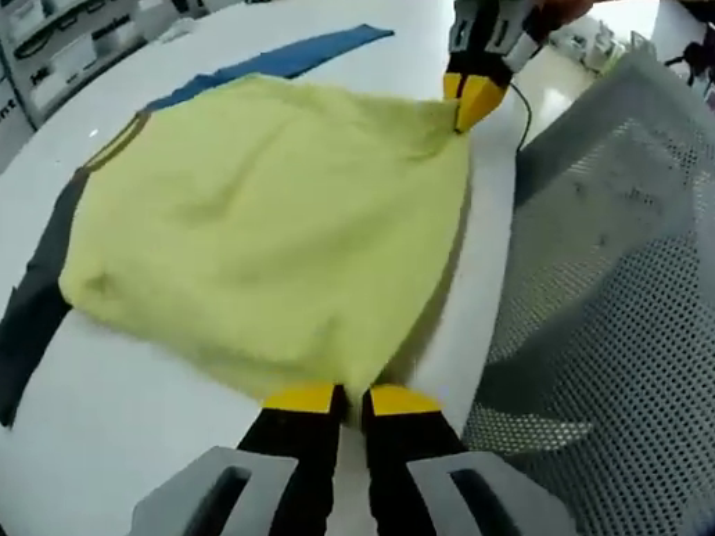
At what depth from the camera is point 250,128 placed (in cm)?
24.1

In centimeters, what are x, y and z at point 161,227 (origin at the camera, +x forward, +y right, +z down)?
(18.2, -14.5, -2.8)

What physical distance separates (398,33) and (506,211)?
1.487 feet

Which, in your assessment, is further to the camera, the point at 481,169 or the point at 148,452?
the point at 481,169

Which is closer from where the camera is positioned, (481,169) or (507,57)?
(507,57)

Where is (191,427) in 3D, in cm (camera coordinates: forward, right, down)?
(12.2, -8.7, 8.7)

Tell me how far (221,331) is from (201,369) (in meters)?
0.025

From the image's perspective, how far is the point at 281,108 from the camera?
0.257 metres

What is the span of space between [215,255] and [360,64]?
0.320m

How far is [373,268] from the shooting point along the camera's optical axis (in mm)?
166

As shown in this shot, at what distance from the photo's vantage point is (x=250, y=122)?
248 millimetres

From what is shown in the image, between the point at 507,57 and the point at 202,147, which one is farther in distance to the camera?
the point at 202,147

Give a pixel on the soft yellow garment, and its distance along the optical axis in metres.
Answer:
(268, 233), 0.178 metres

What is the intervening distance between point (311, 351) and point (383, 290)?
5.0 cm

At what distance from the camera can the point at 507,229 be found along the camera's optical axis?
18.7cm

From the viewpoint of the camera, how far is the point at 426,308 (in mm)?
159

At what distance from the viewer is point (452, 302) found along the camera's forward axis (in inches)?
6.33

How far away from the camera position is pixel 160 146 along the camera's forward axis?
0.786 feet
